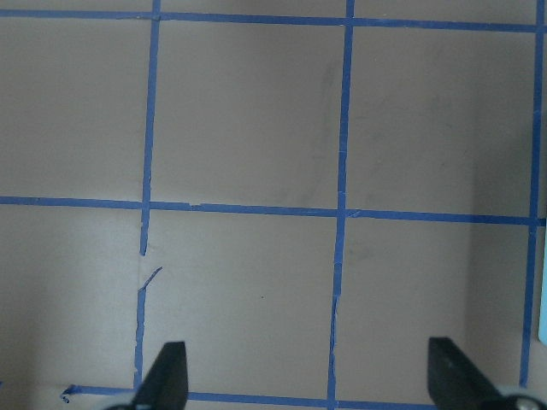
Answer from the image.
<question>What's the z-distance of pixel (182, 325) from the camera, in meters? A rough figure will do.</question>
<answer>about 0.50m</answer>
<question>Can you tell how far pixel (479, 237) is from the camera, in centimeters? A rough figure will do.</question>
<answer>about 49cm</answer>
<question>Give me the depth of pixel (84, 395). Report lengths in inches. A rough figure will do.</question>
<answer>about 20in</answer>
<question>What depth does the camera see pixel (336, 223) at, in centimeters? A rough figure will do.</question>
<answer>about 49cm</answer>
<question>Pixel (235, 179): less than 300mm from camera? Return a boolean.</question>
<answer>false</answer>
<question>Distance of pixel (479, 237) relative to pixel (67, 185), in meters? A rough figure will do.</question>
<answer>about 0.52m</answer>
